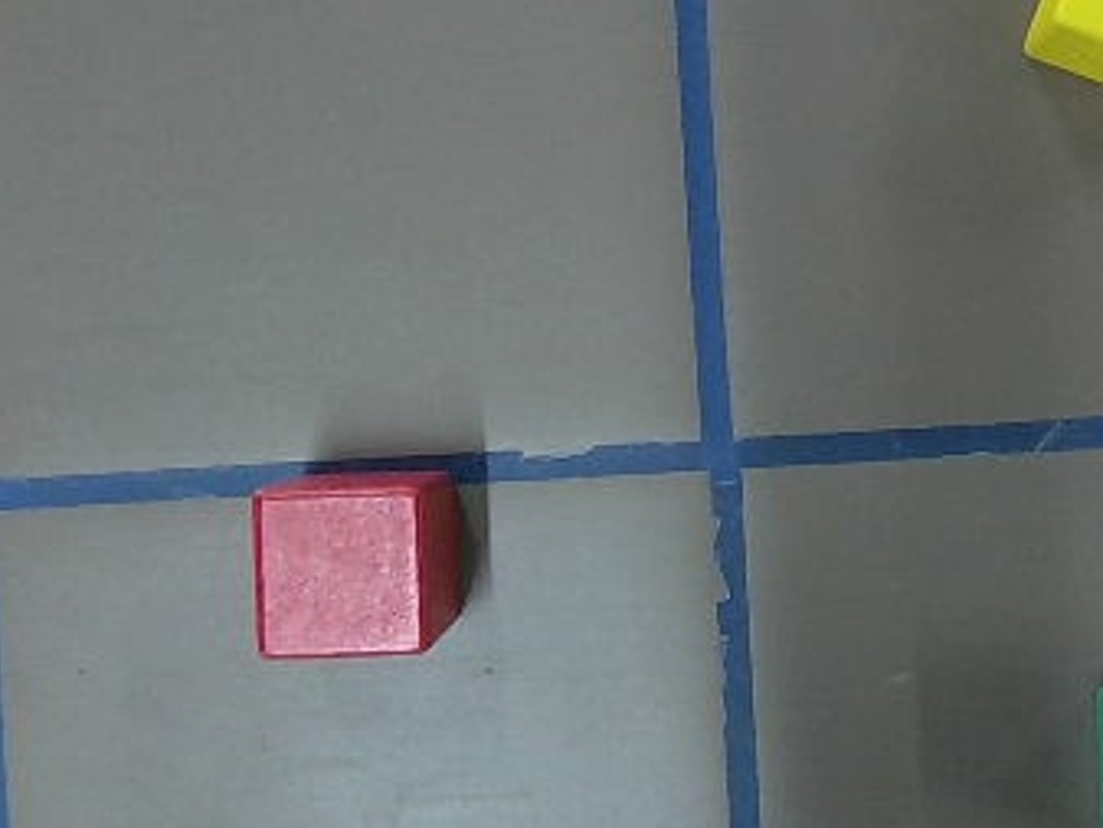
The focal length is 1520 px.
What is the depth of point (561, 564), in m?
0.482
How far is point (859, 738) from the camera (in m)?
0.481
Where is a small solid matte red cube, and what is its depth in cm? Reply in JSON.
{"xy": [358, 551], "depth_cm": 43.0}
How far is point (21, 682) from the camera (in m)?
0.487
